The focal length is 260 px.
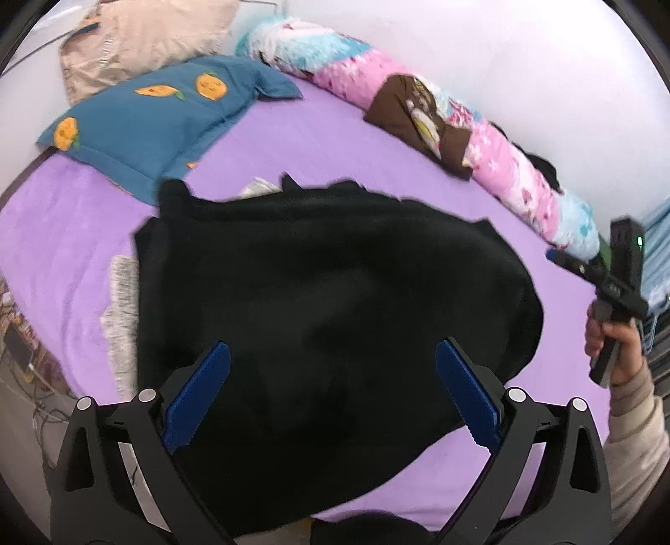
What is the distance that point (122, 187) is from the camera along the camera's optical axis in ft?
1.067

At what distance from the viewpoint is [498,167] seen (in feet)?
2.560

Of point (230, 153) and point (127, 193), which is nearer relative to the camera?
point (127, 193)

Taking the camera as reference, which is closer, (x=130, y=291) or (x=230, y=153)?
(x=130, y=291)

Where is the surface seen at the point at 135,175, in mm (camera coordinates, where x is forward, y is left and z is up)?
(335, 346, 171)

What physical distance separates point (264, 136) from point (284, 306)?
49.8cm

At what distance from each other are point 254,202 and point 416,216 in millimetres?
166

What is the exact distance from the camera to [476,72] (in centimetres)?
78.5

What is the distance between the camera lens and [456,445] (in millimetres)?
307

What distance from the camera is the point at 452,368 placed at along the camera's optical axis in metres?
0.095

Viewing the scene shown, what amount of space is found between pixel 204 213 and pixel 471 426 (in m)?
0.268

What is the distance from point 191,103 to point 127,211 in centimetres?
30.2

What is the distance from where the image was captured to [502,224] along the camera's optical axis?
0.731m

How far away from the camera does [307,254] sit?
0.755ft

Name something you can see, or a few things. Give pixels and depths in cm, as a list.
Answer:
- black garment (335, 302): 21.7 cm

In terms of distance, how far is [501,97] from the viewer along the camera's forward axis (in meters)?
0.818

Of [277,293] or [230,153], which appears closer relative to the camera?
[277,293]

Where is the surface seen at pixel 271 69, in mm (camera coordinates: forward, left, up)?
(607, 188, 626)
